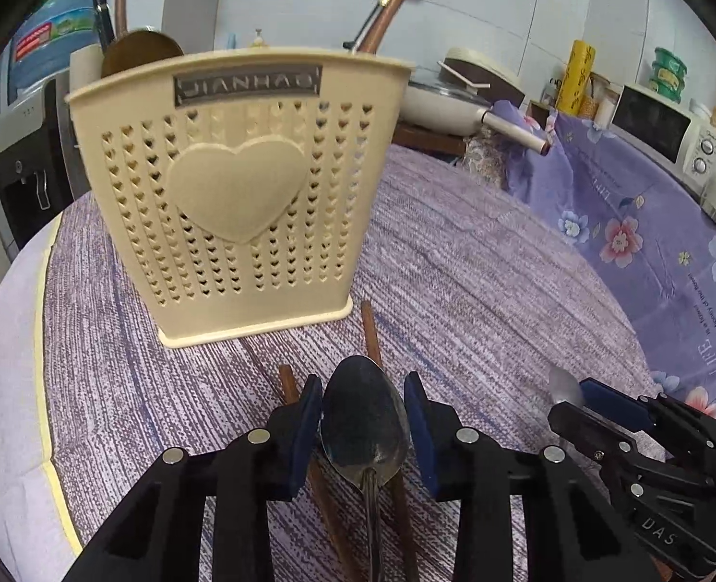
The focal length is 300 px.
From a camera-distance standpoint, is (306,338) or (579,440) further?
(306,338)

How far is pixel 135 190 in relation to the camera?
0.281 ft

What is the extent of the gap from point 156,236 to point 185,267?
23mm

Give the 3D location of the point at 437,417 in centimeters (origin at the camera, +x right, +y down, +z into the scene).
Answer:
(2.5, 4.0, 8.5)

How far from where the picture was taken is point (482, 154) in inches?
26.25

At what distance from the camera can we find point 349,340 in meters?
0.18

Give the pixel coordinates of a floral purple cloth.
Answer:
(650, 252)

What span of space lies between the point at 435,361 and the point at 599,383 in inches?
4.32

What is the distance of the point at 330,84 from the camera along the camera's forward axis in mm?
87

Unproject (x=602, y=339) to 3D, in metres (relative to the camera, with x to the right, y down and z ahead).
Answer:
(0.243, 0.045, 0.215)

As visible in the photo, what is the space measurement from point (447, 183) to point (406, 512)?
1.329 feet

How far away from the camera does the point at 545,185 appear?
25.84 inches

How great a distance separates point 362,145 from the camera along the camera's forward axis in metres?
0.11

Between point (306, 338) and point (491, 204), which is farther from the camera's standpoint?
point (491, 204)

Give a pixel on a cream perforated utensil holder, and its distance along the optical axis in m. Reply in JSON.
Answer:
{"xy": [237, 199], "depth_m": 0.108}

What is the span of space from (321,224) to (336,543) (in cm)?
14.9

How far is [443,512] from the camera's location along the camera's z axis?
110mm

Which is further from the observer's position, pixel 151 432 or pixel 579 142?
pixel 579 142

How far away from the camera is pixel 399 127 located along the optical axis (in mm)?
629
